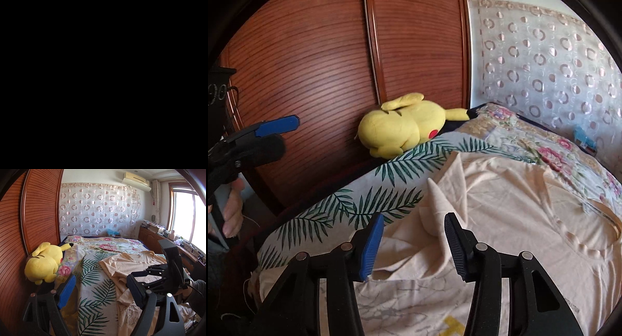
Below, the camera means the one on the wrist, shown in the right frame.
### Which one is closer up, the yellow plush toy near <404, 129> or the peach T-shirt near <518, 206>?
Closer: the peach T-shirt

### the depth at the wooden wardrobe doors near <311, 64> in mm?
Estimated at 432 millimetres.

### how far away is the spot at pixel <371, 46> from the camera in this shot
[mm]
It's 514 millimetres away.

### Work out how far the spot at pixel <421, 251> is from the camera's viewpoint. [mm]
147 millimetres, roughly.

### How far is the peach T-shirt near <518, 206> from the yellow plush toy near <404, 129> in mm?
I'd say 485 millimetres.

